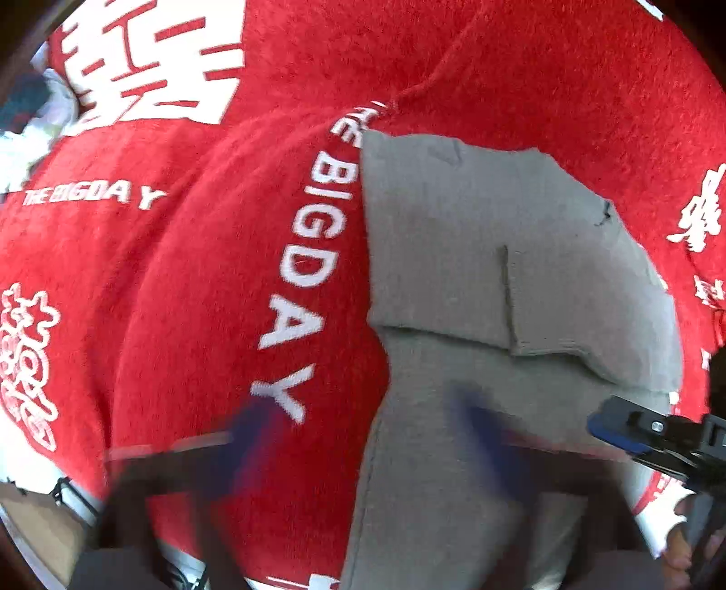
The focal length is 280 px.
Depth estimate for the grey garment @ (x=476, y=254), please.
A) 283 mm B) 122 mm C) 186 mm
C
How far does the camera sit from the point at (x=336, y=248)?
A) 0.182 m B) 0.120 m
A
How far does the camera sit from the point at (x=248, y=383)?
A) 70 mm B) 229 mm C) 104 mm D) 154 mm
D
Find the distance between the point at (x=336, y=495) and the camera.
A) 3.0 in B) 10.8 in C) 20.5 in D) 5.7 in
D
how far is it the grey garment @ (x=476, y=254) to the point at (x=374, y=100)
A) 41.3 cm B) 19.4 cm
B
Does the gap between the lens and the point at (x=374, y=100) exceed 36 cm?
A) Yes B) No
B
